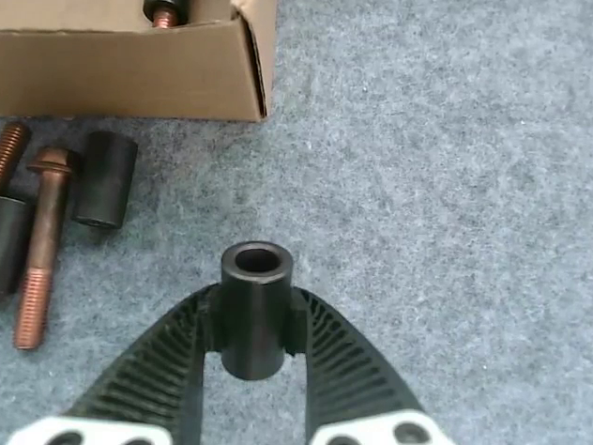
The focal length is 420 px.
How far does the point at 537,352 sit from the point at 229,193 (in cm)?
13.4

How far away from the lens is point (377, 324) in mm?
162

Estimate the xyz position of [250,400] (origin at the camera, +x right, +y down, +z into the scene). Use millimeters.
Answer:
(-17, 66, 158)

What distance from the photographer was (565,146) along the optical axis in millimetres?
173

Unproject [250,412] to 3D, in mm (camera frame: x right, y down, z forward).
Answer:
(-17, 70, 157)

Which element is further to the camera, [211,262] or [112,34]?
[211,262]

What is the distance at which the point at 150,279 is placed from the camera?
0.553 feet

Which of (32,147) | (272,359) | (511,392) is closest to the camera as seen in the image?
(272,359)

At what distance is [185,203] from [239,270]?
7.5cm

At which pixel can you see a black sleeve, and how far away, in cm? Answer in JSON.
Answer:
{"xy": [255, 279], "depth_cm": 10.6}

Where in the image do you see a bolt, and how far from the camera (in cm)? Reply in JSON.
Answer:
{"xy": [44, 244], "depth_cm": 16.4}

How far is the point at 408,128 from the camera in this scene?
0.176 m

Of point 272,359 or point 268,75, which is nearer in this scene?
point 272,359

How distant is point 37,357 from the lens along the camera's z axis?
164 mm

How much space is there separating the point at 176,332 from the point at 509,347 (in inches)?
4.90

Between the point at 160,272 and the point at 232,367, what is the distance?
64 mm

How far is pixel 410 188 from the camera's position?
6.75 inches

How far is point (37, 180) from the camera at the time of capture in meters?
0.180

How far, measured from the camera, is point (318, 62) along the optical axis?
0.184 meters

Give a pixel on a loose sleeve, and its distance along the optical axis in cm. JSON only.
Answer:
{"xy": [105, 179], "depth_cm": 16.6}
